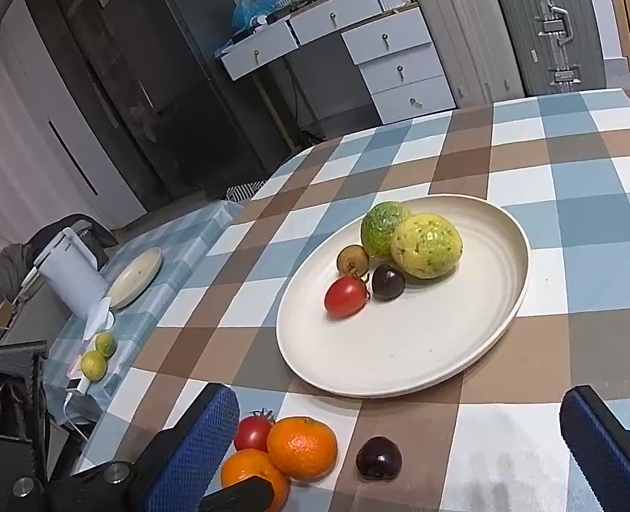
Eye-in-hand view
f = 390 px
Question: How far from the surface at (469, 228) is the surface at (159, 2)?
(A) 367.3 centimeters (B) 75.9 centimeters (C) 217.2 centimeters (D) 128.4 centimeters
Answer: C

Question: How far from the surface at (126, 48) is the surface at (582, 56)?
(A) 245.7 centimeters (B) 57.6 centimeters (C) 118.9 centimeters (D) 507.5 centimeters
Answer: A

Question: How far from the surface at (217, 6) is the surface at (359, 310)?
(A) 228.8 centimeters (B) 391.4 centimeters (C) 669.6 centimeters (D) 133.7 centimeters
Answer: A

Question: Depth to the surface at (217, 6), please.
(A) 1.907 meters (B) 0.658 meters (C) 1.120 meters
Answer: A

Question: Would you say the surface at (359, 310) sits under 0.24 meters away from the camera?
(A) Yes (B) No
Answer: B

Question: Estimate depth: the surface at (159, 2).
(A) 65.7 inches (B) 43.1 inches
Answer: A

